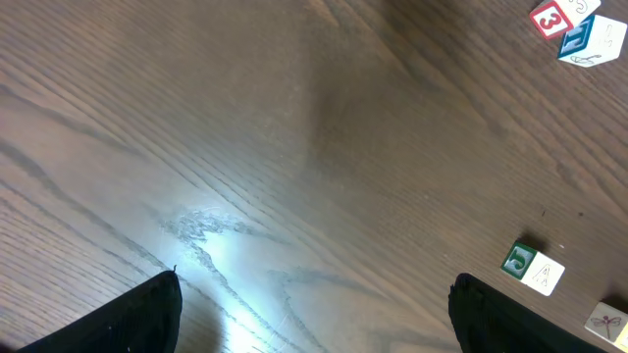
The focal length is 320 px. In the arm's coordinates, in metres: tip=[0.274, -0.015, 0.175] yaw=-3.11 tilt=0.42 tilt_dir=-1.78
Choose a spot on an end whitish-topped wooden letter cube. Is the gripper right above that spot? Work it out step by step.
End whitish-topped wooden letter cube: at (559, 15)
Going straight down, the gripper lands at: (293, 204)
Error right in the picture ≈ 0.218 m
Error up in the picture ≈ 0.160 m
Picture right, in the arm's axes = (cos(yaw), sin(yaw)) = (cos(-3.11), sin(-3.11)) = (-1.000, -0.032)
Picture up, in the arm's axes = (-sin(yaw), cos(yaw)) = (0.032, -1.000)
Move = error right × picture right + error up × picture up = 0.218 × (-1.000, -0.032) + 0.160 × (0.032, -1.000) = (-0.213, -0.167) m
Goal = tip + move = (0.274, -0.015) + (-0.213, -0.167) = (0.061, -0.182) m
Length of the move = √((-0.213)² + (-0.167)²) = 0.271 m
Lined up (within 0.02 m)? 0.271 ≥ 0.02, so no
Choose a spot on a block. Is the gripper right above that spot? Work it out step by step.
Block: at (537, 271)
Going straight down, the gripper lands at: (293, 204)
Error right in the picture ≈ 0.207 m
Error up in the picture ≈ -0.055 m
Picture right, in the arm's axes = (cos(yaw), sin(yaw)) = (cos(-3.11), sin(-3.11)) = (-1.000, -0.032)
Picture up, in the arm's axes = (-sin(yaw), cos(yaw)) = (0.032, -1.000)
Move = error right × picture right + error up × picture up = 0.207 × (-1.000, -0.032) + (-0.055) × (0.032, -1.000) = (-0.209, 0.048) m
Goal = tip + move = (0.274, -0.015) + (-0.209, 0.048) = (0.065, 0.033) m
Length of the move = √((-0.209)² + 0.048²) = 0.214 m
Lined up (within 0.02 m)? 0.214 ≥ 0.02, so no
